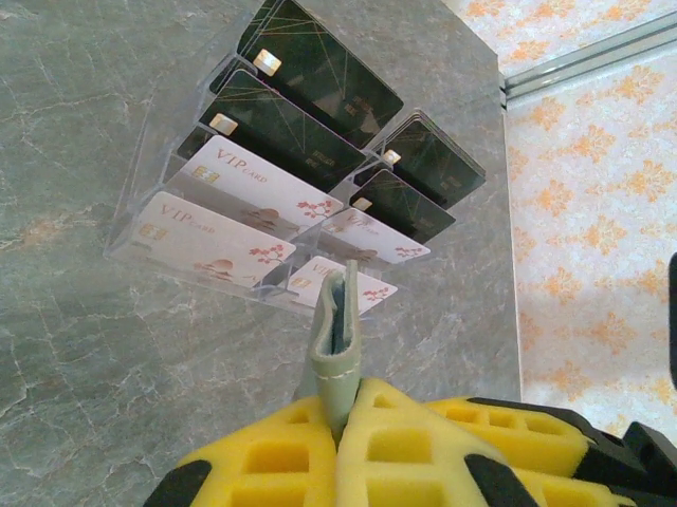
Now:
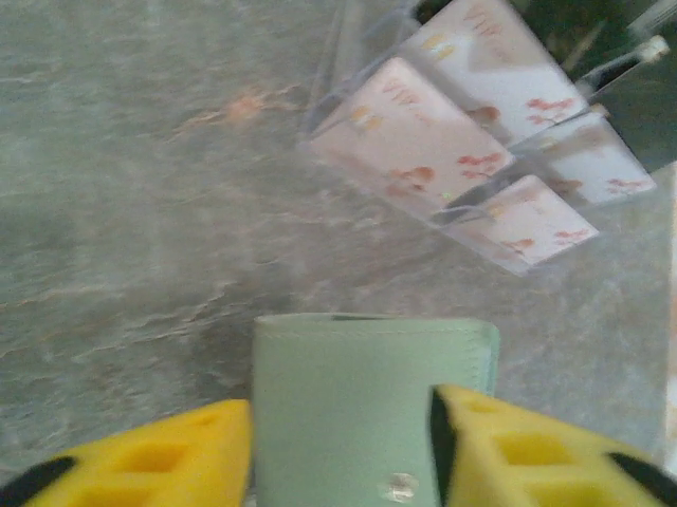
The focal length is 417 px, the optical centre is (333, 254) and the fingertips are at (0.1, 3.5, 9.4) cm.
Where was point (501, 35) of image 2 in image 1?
[251, 166]
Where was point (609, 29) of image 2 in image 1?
[343, 152]
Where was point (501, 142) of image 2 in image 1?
[285, 233]
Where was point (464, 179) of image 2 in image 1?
[262, 264]
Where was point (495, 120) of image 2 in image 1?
[278, 217]
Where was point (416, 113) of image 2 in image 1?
[195, 225]
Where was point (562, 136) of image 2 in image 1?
[340, 223]
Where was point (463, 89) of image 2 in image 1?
[242, 198]
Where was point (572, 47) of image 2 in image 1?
[318, 165]
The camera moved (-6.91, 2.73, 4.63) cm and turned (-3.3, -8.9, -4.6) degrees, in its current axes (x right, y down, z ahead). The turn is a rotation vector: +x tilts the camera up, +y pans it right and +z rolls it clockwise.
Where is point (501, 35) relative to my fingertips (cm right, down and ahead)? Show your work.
In image 1: (251, 166)
Lens distortion: small
With the camera's turn undone = (251, 166) rotated by (3.3, 8.9, 4.6) degrees = (324, 139)
Parallax in x = 324 - 501 = -177 px
Pixels from centre = 324 - 333 = -9 px
Depth = (focal length × move right - pixels from centre × move ahead) / parallax = (417 × (-6.91) - (-9) × 4.63) / (-177) = (-2881.47 - (-41.67)) / (-177) = -2839.8 / (-177) = 16.0 cm
Right of the camera = (x - centre x) × depth / focal length = (501 - 333) × 16.0 / 417 = 6.4 cm
Down from the camera = (y - centre y) × depth / focal length = (35 - 254) × 16.0 / 417 = -8.4 cm
From the fingertips = (right, down, depth) - fingertips = (6.4, -8.4, 16.0) - (0.1, 3.5, 9.4) = (6.3, -11.9, 6.6) cm
Between the fingers? no
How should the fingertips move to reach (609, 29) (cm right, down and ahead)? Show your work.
In image 1: (343, 152)
Lens distortion: small
With the camera's turn undone = (343, 152) rotated by (3.3, 8.9, 4.6) degrees = (419, 128)
Parallax in x = 419 - 609 = -190 px
Pixels from centre = 419 - 333 = 86 px
Depth = (focal length × move right - pixels from centre × move ahead) / parallax = (417 × (-6.91) - 86 × 4.63) / (-190) = (-2881.47 - 398.18) / (-190) = -3279.65 / (-190) = 17.3 cm
Right of the camera ≈ 11.6 cm
Down from the camera ≈ -9.5 cm
From the fingertips = (right, down, depth) - fingertips = (11.6, -9.5, 17.3) - (0.1, 3.5, 9.4) = (11.5, -13.0, 7.9) cm
Between the fingers? no
